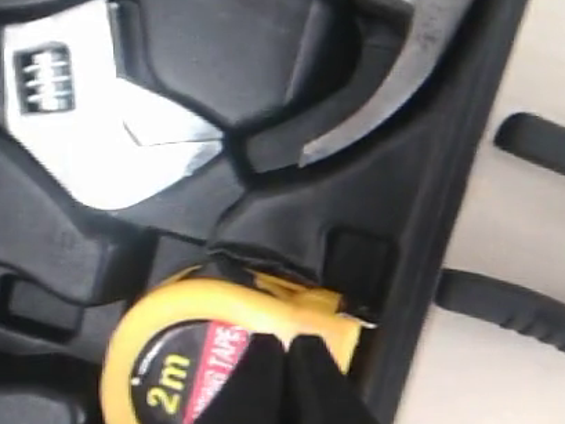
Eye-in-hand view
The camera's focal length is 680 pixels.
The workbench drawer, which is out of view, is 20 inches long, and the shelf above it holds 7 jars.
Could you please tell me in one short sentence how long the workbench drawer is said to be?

The workbench drawer is said to be 20 inches long.

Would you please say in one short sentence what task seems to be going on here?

The gripper seems to be picking up or putting away a tool in a molded case.

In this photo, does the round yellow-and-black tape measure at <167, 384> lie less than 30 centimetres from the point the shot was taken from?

Yes

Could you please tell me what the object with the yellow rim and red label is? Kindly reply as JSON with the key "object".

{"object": "tape measure"}

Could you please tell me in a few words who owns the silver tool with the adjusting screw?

Sorry, the photo can't show that.

